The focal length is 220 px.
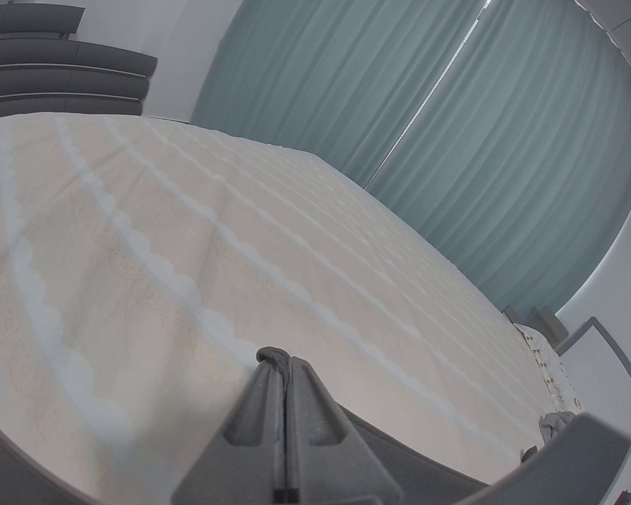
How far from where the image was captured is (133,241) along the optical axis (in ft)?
0.382

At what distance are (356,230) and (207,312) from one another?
34.4 centimetres

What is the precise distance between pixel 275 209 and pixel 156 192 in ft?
0.502

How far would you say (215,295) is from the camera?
5.09 inches

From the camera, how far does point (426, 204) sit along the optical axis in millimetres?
1230

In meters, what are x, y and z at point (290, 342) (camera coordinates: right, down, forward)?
(-0.016, 0.061, 0.138)

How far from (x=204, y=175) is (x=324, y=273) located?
0.194 m

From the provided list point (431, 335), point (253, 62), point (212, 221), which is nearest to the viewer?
point (212, 221)

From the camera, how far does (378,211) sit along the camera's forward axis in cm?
77.7

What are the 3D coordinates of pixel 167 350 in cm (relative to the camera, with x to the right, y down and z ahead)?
(-7.2, 4.9, 8.6)

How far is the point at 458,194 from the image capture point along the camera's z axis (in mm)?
1147

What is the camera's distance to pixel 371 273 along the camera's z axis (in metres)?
0.303

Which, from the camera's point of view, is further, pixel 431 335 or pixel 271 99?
pixel 271 99

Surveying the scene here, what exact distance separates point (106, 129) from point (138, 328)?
0.309m

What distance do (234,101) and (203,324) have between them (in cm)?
184.8

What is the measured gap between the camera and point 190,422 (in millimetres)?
69

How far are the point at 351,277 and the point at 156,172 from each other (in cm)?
25.4

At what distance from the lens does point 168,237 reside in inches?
5.46

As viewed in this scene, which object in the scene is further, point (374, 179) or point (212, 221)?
point (374, 179)

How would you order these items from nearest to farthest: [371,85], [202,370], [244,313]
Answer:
[202,370]
[244,313]
[371,85]

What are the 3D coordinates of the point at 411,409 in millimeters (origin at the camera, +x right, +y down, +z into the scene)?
(83, 128, 148)

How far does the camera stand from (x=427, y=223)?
1260 millimetres
